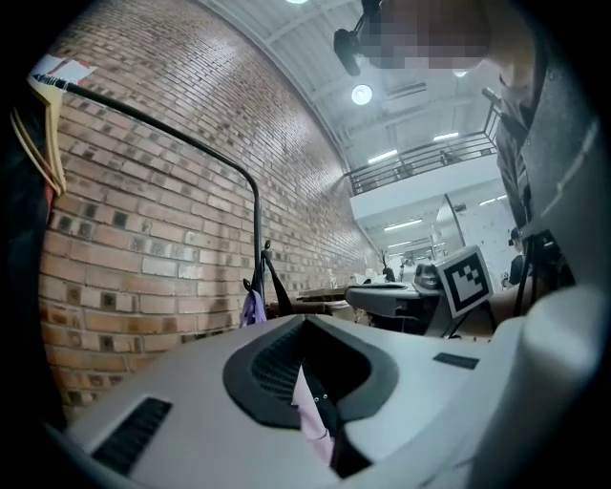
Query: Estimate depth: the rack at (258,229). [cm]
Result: 48.3 centimetres
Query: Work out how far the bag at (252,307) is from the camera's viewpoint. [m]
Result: 0.378 metres
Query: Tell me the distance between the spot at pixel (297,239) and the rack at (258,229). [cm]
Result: 64.6 centimetres
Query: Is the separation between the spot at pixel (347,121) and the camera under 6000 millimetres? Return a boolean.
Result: True
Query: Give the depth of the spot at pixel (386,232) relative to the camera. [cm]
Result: 473.5 centimetres
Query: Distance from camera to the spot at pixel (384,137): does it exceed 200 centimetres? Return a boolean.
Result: True
